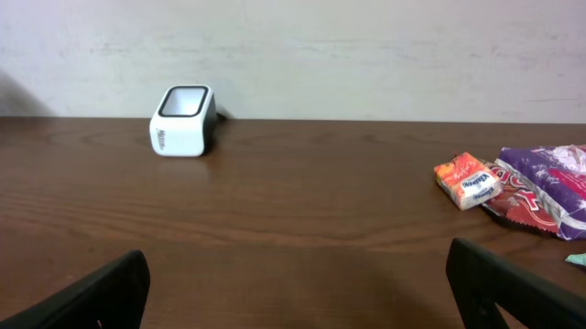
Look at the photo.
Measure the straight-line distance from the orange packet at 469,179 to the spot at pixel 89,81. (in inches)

Roughly 27.2 in.

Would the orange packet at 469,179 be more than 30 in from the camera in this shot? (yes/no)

No.

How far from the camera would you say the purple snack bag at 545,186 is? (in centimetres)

The camera is 33.3 cm from the purple snack bag at 545,186.

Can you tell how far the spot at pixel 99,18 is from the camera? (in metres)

Estimated at 0.525 m.

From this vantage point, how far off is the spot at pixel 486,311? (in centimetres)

Roughly 8.2 cm.

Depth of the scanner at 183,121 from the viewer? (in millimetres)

The scanner at 183,121 sits about 446 mm away.

